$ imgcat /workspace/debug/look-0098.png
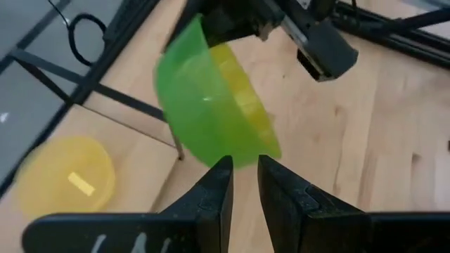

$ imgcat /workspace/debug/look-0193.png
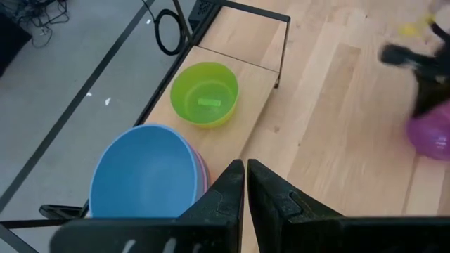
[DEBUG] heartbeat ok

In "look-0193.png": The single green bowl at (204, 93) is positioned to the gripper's left.
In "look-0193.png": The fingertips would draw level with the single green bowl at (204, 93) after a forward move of 342 millimeters.
